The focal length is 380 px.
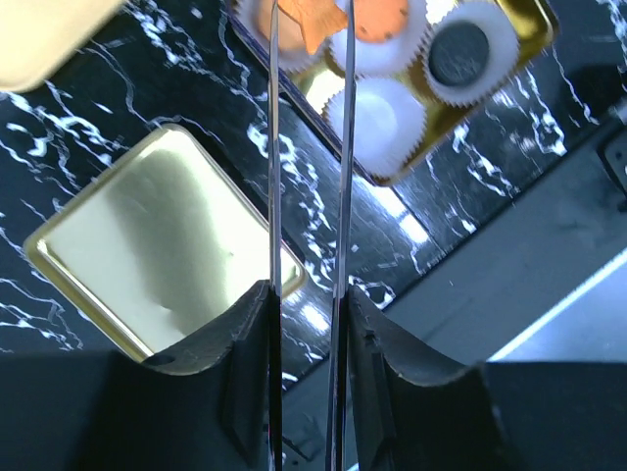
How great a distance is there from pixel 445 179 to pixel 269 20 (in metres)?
0.193

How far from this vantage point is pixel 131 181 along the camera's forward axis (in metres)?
0.313

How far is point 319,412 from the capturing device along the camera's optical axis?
394 millimetres

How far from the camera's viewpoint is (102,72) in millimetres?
289

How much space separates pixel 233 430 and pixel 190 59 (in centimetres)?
29.0

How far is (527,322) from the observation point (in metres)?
0.388

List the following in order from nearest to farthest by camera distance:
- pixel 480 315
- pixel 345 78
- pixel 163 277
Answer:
1. pixel 345 78
2. pixel 163 277
3. pixel 480 315

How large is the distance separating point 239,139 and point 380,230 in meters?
0.146

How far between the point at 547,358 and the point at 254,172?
362 millimetres

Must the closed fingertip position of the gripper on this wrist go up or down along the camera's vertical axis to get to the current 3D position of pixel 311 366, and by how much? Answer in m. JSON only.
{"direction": "down", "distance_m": 0.108}

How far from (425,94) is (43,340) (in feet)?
1.289

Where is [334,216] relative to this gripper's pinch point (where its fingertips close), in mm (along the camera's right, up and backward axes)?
(19, 39, -190)

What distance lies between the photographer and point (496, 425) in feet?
0.122

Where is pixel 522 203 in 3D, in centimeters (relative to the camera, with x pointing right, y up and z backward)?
(19.2, 3.3, -35.1)

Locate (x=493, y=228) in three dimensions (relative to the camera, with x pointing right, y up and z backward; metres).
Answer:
(0.167, 0.010, -0.355)

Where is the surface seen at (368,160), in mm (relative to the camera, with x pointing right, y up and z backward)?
(41, 60, -292)

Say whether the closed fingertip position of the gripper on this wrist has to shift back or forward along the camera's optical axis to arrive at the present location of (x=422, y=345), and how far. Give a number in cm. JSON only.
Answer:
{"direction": "back", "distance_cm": 6.5}

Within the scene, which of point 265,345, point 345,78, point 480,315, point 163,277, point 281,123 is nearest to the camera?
point 265,345

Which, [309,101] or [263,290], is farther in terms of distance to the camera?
[309,101]

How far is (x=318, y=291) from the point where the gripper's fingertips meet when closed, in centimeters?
21.2

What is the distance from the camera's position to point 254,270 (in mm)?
344

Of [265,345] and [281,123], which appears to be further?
[281,123]

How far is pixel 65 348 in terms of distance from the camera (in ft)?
1.147

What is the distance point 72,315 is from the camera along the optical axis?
34.1 centimetres

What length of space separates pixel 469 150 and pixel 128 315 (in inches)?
13.37

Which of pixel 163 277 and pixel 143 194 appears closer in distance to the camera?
pixel 143 194

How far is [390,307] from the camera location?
37.0 cm
